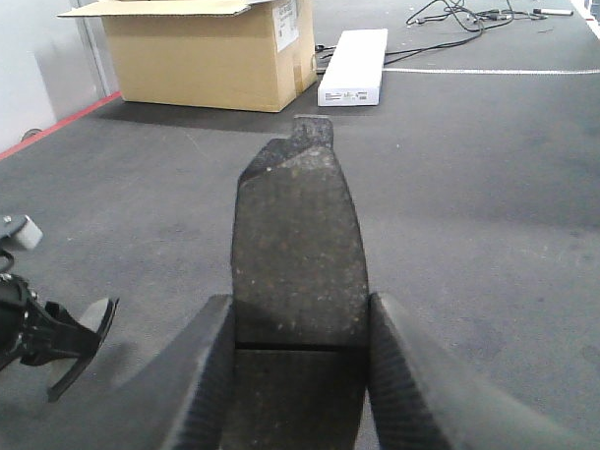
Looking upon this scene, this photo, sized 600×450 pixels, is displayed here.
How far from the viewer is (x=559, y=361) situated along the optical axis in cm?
48.4

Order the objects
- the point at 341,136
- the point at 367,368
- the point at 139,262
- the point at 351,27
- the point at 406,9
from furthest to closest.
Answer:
the point at 406,9 > the point at 351,27 > the point at 341,136 > the point at 139,262 > the point at 367,368

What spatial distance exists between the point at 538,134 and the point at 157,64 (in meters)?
0.863

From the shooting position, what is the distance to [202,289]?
2.032ft

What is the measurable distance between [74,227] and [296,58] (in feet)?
2.162

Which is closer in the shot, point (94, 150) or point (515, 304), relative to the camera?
point (515, 304)

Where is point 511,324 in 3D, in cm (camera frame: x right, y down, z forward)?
(22.7, 10.7, 52.9)

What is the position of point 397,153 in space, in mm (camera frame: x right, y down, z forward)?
(182, -133, 901)

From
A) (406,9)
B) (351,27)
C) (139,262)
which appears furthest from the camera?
(406,9)

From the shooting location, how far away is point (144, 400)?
0.245 ft

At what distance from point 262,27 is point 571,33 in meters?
1.034

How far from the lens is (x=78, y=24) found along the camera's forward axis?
1260mm

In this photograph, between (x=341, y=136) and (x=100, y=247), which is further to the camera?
(x=341, y=136)

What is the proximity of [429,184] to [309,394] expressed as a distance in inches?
28.26

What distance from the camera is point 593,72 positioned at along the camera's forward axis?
1170 mm

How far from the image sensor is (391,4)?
84.83 inches

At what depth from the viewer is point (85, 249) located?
2.358 feet

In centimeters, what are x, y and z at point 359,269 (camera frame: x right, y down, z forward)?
(1.4, 1.1, 11.9)

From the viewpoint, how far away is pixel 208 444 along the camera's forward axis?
83 millimetres

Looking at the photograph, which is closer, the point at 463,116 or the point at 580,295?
the point at 580,295

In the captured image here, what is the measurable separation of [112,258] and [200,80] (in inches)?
23.96

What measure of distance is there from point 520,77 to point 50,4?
116.4cm

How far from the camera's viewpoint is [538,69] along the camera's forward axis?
1.228 metres
